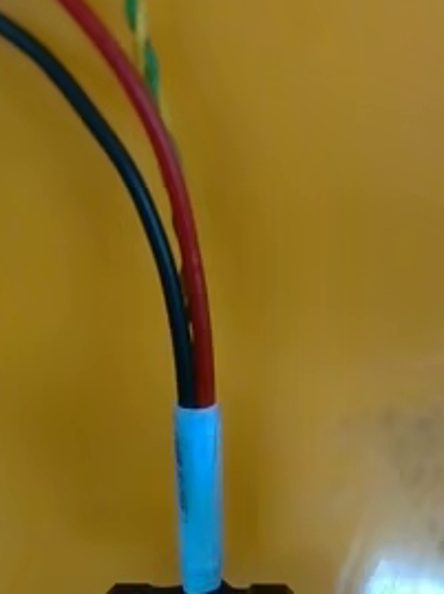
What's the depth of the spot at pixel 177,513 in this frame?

11.6 centimeters

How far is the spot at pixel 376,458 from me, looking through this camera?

11.1 centimeters

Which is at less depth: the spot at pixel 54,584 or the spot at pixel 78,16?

The spot at pixel 78,16

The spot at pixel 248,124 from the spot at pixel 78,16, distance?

2.2 centimeters

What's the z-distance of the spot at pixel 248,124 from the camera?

9.4 centimeters

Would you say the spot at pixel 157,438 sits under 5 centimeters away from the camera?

No

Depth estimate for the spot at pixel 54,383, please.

10.9 centimeters

